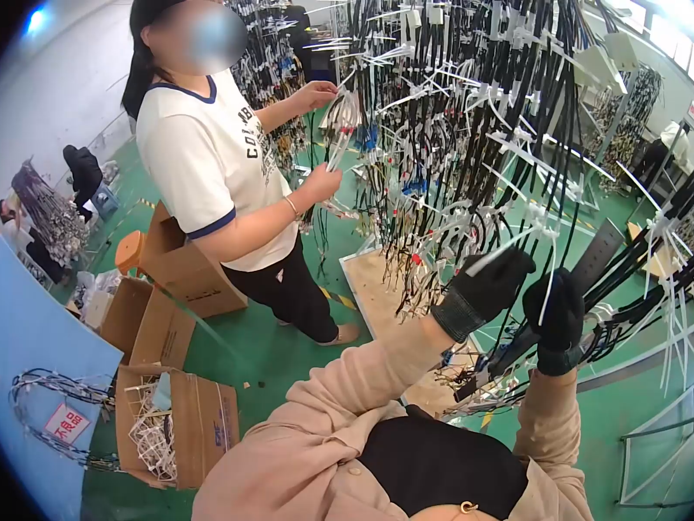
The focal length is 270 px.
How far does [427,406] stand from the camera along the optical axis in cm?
111.3

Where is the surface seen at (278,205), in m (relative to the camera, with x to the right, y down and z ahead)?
(-0.142, -0.111, 0.530)

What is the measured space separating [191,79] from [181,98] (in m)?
0.103

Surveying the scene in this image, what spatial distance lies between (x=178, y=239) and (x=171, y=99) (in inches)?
44.07

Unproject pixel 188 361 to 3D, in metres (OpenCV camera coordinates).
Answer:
(-0.976, 0.611, 1.340)

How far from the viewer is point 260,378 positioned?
55.46 inches

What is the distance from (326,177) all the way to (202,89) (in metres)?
0.381

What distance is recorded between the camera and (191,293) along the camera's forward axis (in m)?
1.379

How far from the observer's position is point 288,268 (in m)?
0.748

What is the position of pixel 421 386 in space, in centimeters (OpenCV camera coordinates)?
(35.7, 61.9, 117.7)

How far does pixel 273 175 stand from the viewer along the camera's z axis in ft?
2.188

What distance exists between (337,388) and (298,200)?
411mm

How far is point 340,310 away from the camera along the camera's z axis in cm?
159.1

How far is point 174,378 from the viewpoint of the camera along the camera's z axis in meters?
0.841

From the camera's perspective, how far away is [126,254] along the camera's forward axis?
147.0 centimetres

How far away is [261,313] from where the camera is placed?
164.0 centimetres
